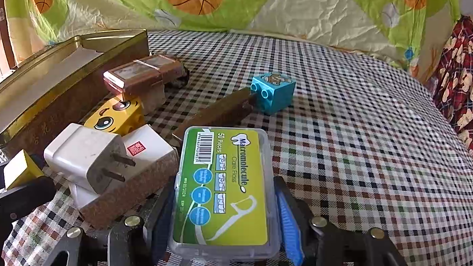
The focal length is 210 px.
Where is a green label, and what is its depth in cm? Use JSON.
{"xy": [221, 200], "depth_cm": 9.4}
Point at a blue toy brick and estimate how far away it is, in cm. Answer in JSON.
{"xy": [273, 87], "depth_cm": 19.8}
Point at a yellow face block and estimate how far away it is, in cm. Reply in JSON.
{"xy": [119, 117], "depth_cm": 15.0}
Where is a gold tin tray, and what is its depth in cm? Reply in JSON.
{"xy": [48, 111], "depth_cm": 14.6}
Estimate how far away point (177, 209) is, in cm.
9.2
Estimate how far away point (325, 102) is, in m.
0.241
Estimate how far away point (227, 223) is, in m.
0.086
